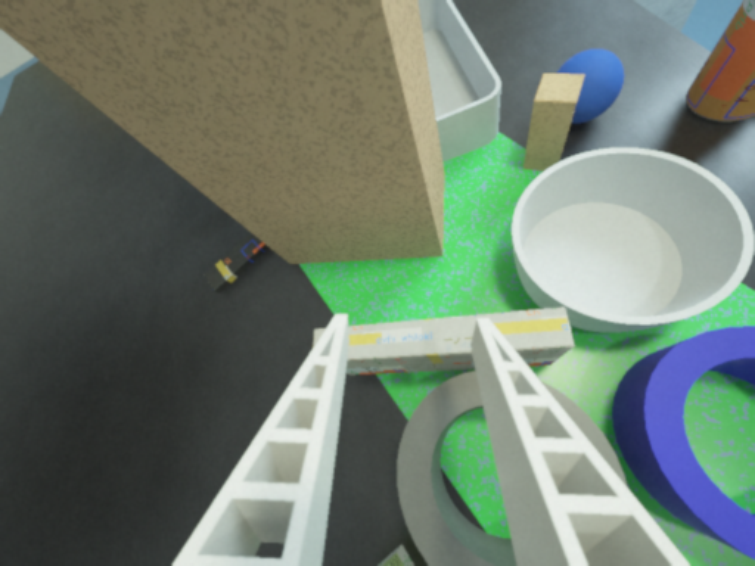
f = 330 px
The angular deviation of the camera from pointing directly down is 28°.
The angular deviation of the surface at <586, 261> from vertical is 90°.
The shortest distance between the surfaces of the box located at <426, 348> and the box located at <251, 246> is 15 centimetres.
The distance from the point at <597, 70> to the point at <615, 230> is 12 centimetres.
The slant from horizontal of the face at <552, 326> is 0°.
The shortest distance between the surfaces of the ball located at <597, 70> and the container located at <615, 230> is 6 centimetres.
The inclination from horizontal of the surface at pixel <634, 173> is 83°.
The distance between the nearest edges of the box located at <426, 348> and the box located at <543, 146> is 15 centimetres.
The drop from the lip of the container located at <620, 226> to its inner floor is 5 centimetres.
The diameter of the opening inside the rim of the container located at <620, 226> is 12 centimetres.
